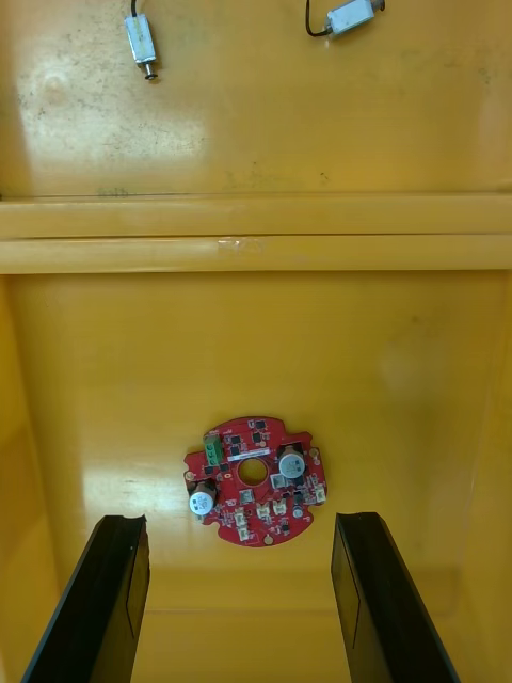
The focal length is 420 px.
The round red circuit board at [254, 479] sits 28.0 centimeters from the camera.
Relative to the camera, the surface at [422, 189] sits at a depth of 23.4 centimeters.
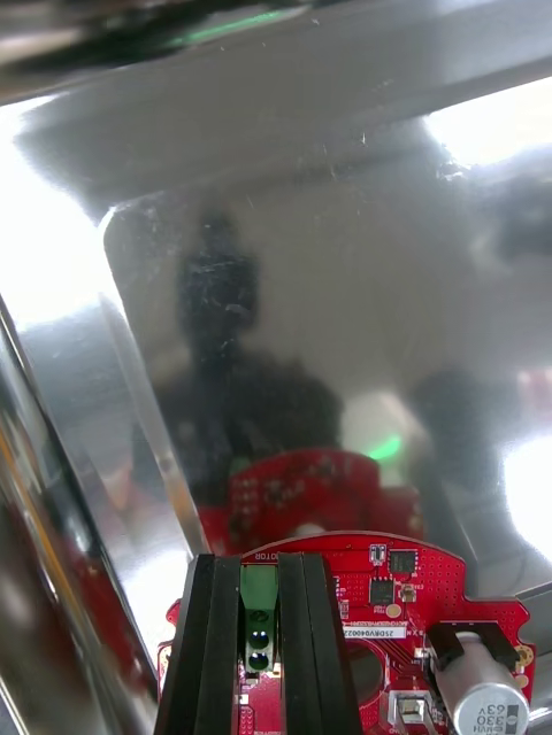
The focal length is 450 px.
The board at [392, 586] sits 11.9 centimeters from the camera.
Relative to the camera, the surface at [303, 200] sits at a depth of 11.5 centimeters.
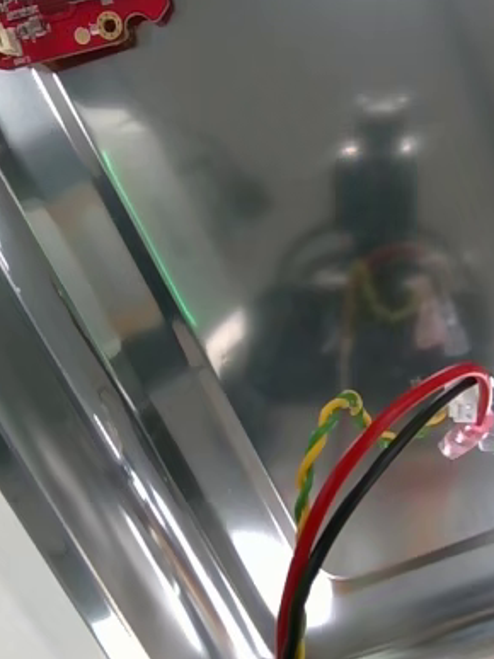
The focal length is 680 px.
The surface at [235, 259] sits 18.0 centimeters from the camera.
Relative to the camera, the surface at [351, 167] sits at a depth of 17.0 centimeters.
